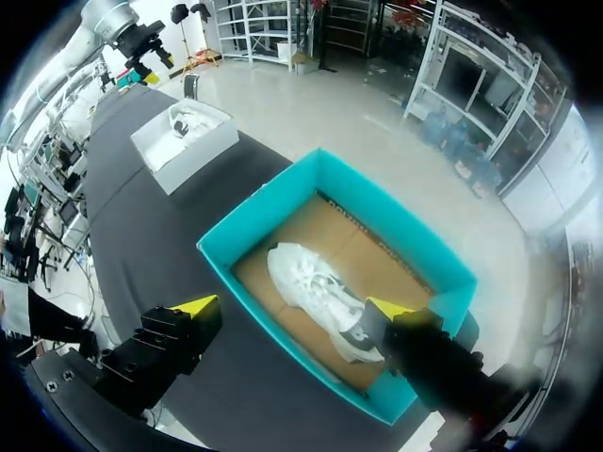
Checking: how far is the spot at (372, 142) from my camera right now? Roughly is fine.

Somewhere near 1.72m.

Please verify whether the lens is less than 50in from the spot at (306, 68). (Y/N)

N.

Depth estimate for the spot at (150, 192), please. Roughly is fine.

The depth is 0.51m.

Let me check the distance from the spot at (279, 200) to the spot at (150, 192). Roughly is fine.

They're about 0.46m apart.

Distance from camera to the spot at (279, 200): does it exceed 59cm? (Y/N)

N.

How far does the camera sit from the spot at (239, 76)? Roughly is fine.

Its depth is about 2.58m.

